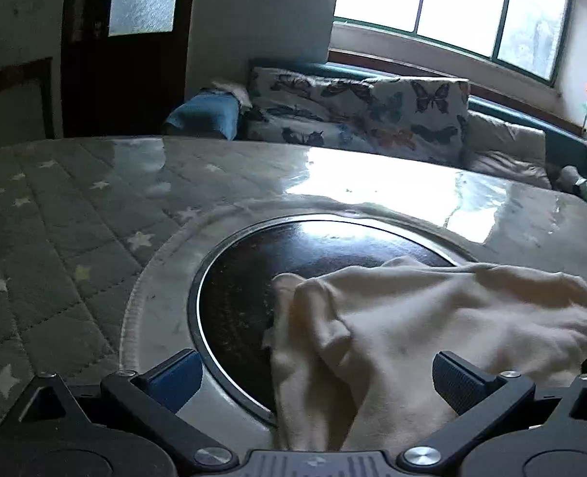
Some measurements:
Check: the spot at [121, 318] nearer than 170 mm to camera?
no

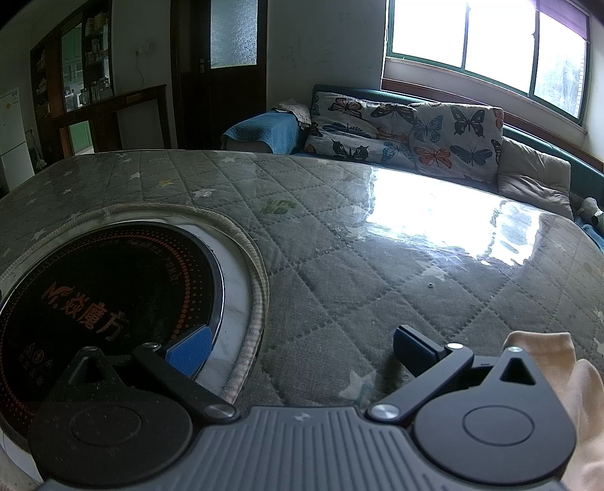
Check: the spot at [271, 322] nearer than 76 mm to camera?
no

